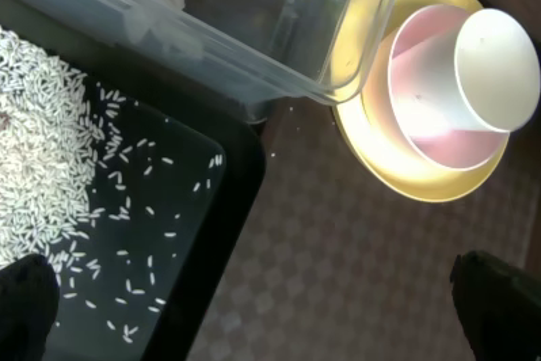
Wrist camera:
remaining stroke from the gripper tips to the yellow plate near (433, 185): 21.7 cm.
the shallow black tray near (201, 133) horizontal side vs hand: Left.
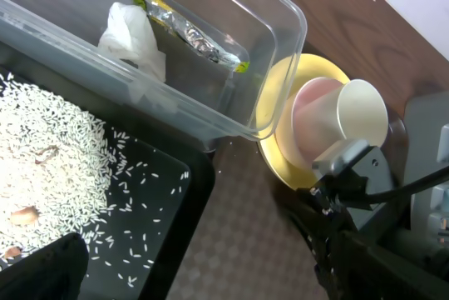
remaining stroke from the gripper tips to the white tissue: 20.2 cm.
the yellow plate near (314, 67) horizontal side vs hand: Right.
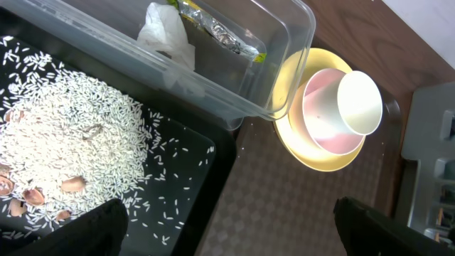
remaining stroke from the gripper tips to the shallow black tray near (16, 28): 16.8 cm.
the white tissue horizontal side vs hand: Left.
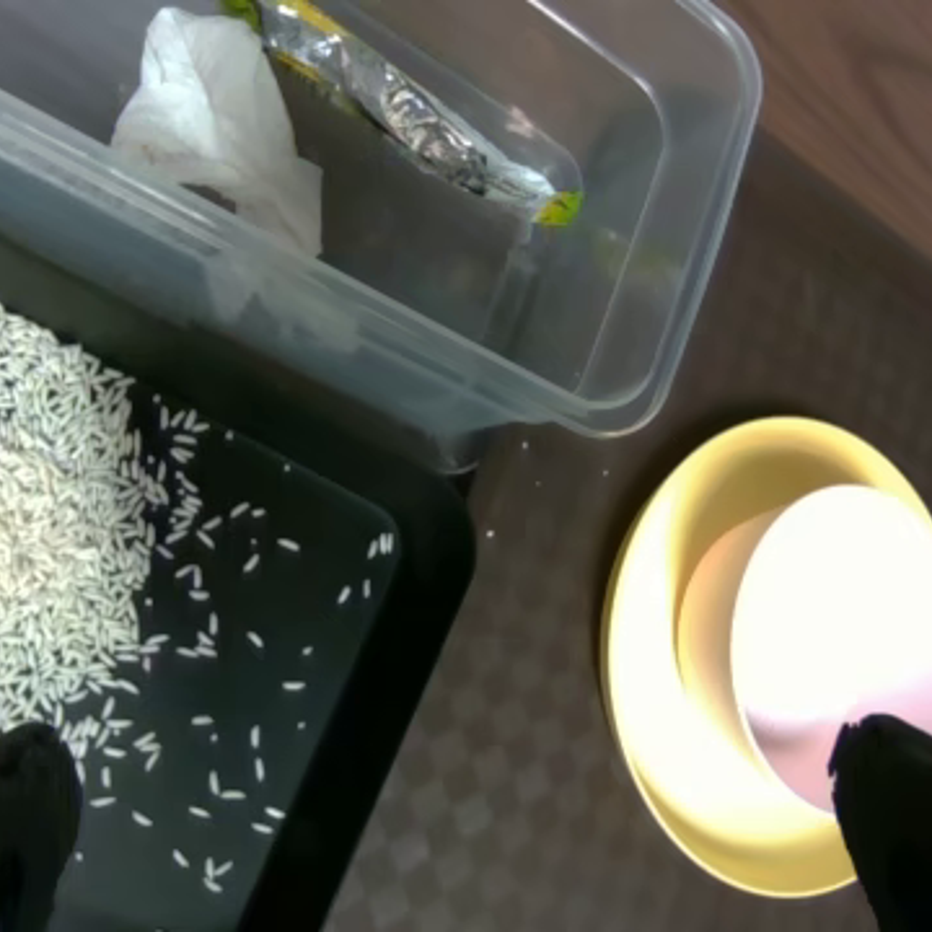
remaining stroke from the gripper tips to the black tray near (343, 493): 18.1 cm.
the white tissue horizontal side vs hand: Left.
